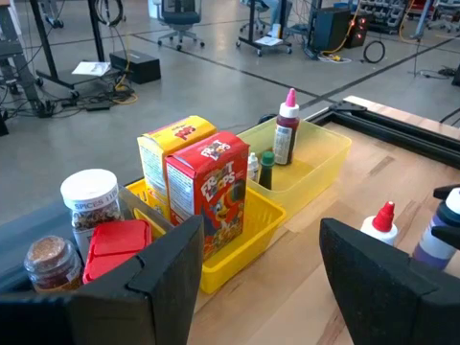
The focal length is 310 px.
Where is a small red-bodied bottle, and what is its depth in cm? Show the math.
Pixel: (287, 119)
Opposite edges: (283, 163), (291, 88)
Span in the image = sqrt((291 - 283)^2 + (163 - 88)^2) = 75 px
Physical span ≈ 11.5 cm
Depth = focal length * physical span / span in the image = 310 * 11.5 / 75 = 47.5 cm
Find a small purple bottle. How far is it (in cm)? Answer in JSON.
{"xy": [458, 209], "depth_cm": 28.8}
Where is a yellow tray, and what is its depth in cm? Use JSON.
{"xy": [264, 216], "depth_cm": 34.0}
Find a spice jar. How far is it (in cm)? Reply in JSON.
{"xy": [52, 263], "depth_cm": 25.3}
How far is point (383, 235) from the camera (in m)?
0.25
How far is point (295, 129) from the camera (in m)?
0.47
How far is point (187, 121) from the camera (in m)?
0.33
